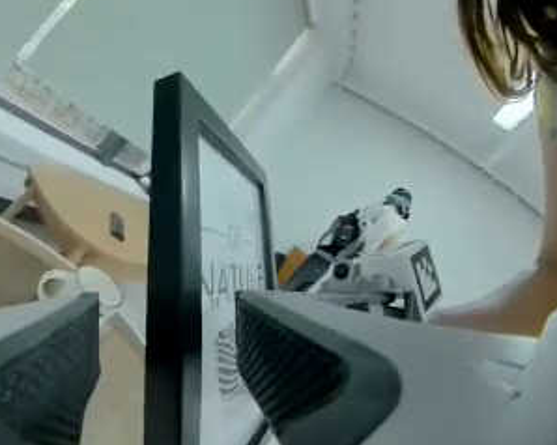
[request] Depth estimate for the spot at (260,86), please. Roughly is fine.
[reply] Approximately 2.4 m.
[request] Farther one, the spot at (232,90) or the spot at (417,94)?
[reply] Looks like the spot at (417,94).
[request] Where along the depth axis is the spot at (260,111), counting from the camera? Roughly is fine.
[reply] It's about 2.4 m away.
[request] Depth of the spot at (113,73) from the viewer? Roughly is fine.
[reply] 1.1 m, roughly.
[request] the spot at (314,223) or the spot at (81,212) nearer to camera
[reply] That would be the spot at (81,212).
